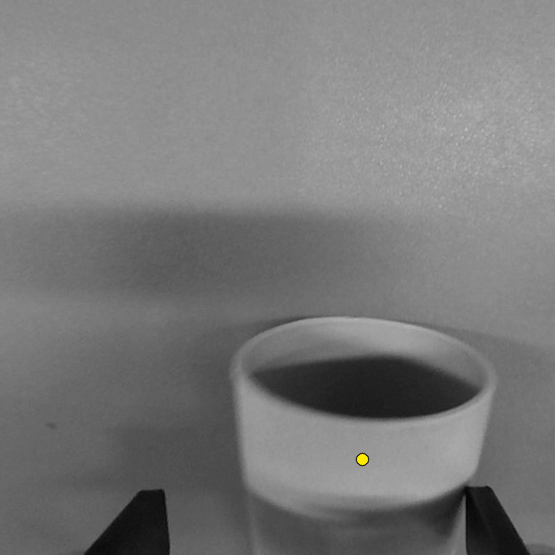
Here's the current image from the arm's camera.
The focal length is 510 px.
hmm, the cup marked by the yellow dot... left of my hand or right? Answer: right
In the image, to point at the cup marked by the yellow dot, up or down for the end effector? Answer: up
